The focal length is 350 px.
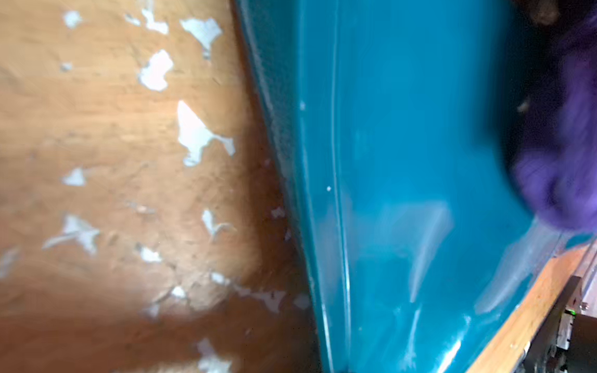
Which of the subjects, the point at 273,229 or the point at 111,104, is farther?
the point at 273,229

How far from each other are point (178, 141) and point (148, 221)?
19 millimetres

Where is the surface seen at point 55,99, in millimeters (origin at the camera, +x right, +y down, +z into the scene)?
(-45, -15, 71)

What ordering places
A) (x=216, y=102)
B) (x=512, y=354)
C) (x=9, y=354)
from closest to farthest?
(x=9, y=354) < (x=216, y=102) < (x=512, y=354)

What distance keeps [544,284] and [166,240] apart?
0.35 meters

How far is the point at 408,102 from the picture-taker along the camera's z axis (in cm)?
10.0

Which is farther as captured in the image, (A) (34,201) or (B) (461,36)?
(B) (461,36)

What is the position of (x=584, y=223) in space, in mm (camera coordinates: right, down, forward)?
(119, 14, 134)

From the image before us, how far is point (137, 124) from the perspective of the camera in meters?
0.08

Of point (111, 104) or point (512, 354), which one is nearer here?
point (111, 104)

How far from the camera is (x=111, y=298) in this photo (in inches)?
3.06

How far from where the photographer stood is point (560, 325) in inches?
12.73

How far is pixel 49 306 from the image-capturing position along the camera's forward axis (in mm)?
71

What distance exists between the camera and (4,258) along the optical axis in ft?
0.22

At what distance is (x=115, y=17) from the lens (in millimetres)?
77

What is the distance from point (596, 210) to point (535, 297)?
196mm

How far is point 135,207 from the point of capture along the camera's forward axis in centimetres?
8.0

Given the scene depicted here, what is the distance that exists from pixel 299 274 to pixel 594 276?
58.8 centimetres

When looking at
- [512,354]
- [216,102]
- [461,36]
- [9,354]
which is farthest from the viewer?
[512,354]

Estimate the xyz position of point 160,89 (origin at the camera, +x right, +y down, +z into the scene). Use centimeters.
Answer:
(-3.1, -2.0, 8.3)

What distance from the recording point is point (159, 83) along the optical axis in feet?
0.27
